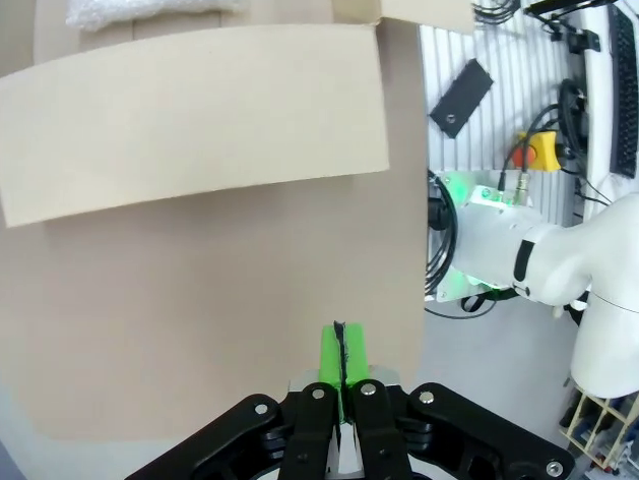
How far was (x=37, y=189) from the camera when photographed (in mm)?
229

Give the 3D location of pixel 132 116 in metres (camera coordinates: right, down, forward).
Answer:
(-0.141, -0.093, 0.243)

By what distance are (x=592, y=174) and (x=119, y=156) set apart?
0.858m

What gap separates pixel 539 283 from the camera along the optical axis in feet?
1.421

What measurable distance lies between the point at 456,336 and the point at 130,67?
5.703 feet

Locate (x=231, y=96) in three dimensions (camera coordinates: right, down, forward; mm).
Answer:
(-67, -110, 261)

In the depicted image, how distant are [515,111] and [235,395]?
2.288ft

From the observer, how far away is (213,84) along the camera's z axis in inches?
10.05

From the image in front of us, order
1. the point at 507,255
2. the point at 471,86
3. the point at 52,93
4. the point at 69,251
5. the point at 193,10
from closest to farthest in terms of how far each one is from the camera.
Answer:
the point at 52,93
the point at 193,10
the point at 69,251
the point at 507,255
the point at 471,86

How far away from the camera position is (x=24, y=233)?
320 mm

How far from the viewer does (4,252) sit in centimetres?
31.5

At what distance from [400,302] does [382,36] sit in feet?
1.093

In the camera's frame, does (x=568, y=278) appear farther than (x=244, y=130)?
Yes

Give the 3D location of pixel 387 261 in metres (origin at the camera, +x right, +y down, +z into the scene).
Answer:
(0.084, 0.027, 0.449)

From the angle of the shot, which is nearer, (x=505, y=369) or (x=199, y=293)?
(x=199, y=293)

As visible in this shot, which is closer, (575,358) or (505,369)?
(575,358)

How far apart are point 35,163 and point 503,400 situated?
2.412 meters

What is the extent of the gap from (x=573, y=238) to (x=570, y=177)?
43.4 centimetres

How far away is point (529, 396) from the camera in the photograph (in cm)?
200.9

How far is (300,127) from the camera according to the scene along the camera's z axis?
28.0cm

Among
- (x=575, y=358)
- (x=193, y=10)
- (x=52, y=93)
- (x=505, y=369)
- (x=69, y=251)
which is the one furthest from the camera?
(x=505, y=369)

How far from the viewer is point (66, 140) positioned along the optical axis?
0.230m

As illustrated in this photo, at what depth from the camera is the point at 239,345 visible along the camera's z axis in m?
0.421
